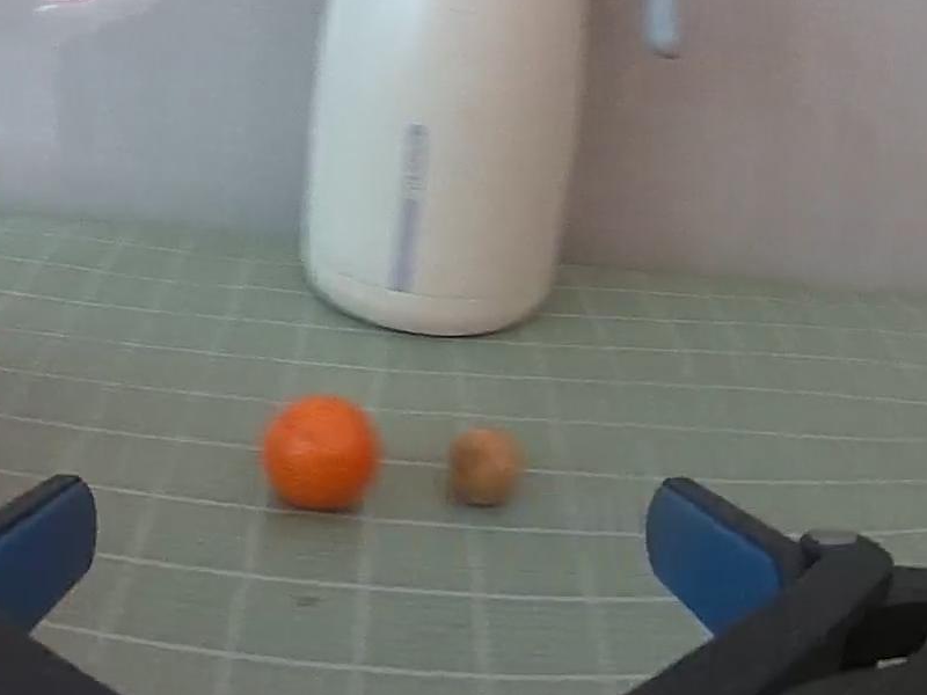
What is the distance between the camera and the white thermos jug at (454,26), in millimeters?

345

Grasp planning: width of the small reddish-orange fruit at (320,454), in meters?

0.038

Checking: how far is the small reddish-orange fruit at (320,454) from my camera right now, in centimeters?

26.7

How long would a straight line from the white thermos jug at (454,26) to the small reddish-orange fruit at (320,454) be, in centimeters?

18.5

